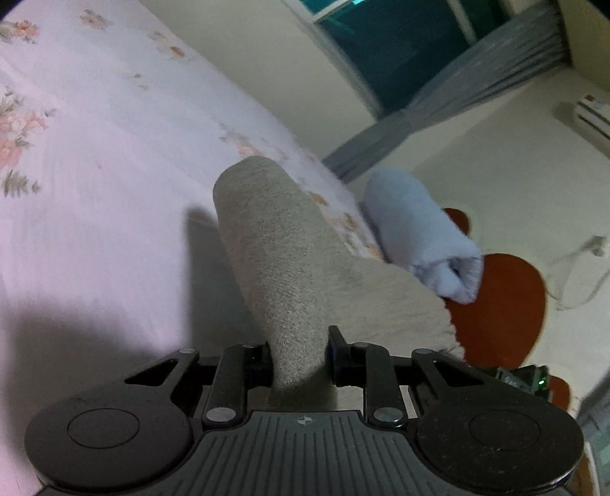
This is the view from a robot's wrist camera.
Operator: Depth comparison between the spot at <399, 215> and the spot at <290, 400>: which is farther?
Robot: The spot at <399, 215>
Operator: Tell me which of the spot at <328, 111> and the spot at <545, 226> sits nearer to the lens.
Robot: The spot at <545, 226>
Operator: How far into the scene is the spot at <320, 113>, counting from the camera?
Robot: About 1411 mm
